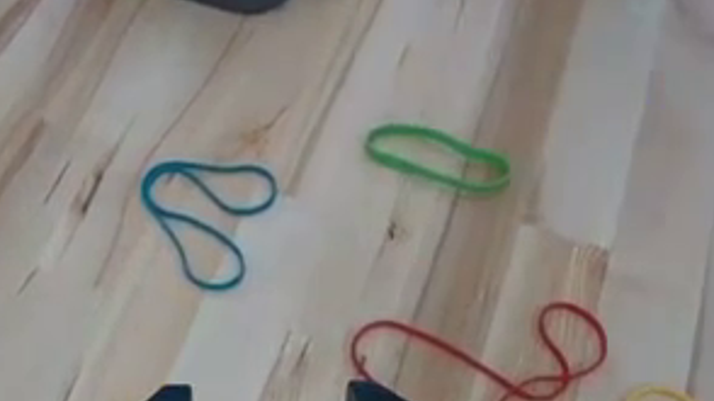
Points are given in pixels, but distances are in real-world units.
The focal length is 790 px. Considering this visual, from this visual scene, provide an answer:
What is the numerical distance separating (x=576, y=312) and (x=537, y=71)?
15.0cm

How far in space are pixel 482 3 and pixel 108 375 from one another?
31.3 cm

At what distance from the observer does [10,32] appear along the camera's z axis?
0.462 m

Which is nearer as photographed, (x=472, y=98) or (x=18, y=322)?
(x=18, y=322)

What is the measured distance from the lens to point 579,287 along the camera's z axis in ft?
1.322

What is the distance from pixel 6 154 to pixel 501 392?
0.284 metres

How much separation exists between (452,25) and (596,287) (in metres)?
0.180

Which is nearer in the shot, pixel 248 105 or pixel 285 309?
pixel 285 309

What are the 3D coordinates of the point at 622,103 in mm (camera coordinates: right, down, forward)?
(141, -51, 471)

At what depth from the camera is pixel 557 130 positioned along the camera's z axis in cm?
45.6

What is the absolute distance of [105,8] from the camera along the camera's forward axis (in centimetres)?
47.9

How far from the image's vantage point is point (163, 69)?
0.455m

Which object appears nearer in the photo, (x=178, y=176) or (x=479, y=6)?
(x=178, y=176)

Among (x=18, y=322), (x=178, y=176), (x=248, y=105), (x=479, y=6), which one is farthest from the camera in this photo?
(x=479, y=6)

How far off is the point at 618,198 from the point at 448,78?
111mm

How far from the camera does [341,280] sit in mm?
391

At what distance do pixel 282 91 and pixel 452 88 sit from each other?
0.095 m

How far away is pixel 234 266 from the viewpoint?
1.277 ft

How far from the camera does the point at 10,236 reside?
38.4cm

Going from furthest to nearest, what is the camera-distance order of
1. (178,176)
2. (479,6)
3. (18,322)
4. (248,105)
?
(479,6)
(248,105)
(178,176)
(18,322)

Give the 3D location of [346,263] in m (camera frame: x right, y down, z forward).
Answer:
(-0.007, 0.032, 0.397)

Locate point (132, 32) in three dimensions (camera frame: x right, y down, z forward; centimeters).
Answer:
(-13.6, -10.1, 46.9)

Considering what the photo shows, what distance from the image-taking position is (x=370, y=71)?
46.9 centimetres
